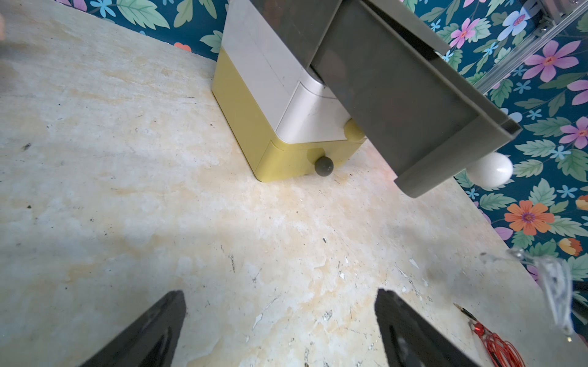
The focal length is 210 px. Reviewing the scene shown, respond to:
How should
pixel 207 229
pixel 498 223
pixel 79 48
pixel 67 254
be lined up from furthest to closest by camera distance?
pixel 498 223
pixel 79 48
pixel 207 229
pixel 67 254

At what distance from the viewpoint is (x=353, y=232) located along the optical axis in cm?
31.6

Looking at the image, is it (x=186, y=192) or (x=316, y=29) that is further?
(x=186, y=192)

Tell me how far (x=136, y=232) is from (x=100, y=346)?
0.259 feet

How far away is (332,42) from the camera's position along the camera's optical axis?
0.562 feet

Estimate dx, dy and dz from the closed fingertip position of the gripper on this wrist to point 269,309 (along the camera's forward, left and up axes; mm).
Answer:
(105, 15, -63)

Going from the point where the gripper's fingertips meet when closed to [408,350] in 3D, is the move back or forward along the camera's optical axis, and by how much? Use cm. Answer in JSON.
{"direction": "back", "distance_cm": 2.5}

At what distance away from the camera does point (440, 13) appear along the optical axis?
486 millimetres

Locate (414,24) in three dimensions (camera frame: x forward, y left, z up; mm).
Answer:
(188, -119, 138)

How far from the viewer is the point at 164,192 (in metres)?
0.219

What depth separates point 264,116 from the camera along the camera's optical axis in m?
0.246

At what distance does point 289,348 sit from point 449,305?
0.290 meters

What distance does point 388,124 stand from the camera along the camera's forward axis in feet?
0.490

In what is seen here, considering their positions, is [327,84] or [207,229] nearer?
[327,84]

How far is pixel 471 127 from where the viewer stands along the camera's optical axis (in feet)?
0.368

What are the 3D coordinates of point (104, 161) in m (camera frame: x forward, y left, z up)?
(0.209, 0.183, 0.022)

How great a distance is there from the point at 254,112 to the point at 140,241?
179 millimetres

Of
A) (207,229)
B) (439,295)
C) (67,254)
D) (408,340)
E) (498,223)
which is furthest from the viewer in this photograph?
(498,223)

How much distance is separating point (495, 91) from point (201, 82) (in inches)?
34.17

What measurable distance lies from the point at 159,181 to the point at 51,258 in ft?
0.320

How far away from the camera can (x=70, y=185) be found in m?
0.184

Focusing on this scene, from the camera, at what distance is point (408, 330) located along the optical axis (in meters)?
0.069

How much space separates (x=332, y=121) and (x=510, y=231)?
0.736 meters

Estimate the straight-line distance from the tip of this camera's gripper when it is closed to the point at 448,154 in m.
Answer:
0.123

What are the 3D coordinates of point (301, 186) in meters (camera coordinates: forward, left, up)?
(0.323, -0.027, -0.002)

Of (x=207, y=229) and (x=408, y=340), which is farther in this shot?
(x=207, y=229)

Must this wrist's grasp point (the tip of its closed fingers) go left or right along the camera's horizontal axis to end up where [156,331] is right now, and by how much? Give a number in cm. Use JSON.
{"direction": "left", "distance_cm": 5.1}
